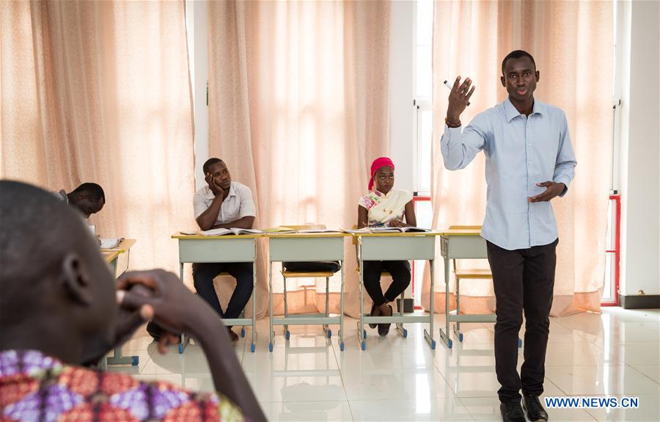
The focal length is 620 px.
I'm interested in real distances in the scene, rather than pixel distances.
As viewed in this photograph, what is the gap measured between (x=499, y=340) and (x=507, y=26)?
3327 mm

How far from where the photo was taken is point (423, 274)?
206 inches

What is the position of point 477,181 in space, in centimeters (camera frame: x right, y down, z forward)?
(125, -25, 522)

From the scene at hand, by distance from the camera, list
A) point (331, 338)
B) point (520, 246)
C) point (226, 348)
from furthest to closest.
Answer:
1. point (331, 338)
2. point (520, 246)
3. point (226, 348)

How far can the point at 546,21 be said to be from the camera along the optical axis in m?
5.19

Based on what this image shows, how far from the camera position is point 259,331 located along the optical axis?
15.6 feet

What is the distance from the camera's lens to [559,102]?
17.2 ft

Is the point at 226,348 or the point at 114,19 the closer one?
the point at 226,348

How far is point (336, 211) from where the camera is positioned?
5.17 metres

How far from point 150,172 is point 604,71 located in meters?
3.92

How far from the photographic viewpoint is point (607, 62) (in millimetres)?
5254

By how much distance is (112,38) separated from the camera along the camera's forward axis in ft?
16.3

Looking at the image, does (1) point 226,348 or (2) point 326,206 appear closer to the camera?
(1) point 226,348

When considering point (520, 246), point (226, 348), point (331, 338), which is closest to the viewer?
point (226, 348)

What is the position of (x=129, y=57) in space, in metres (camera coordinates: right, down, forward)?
(-1.63, -1.24, 5.00)

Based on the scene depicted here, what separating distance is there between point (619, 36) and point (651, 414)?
3.75 m

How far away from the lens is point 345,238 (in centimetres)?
518

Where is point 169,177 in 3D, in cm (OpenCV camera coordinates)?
(-132, -28, 504)

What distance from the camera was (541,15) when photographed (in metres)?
5.16

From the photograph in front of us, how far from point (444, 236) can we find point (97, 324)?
3930mm

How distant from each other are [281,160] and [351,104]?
746 millimetres

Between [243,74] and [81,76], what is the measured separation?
1279 millimetres

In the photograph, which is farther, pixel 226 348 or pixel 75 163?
pixel 75 163
